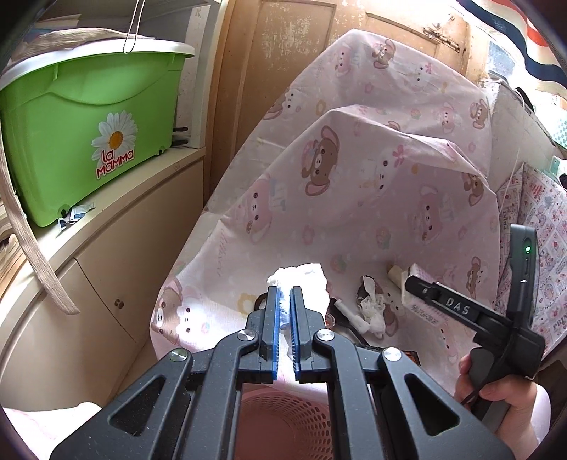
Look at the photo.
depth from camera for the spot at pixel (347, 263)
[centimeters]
31.5
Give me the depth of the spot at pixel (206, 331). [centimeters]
19.9
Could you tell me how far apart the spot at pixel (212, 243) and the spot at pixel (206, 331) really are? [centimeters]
10.1
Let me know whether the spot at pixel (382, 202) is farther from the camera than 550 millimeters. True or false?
False
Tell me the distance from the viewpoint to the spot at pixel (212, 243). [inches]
9.7
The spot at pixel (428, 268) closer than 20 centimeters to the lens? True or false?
False
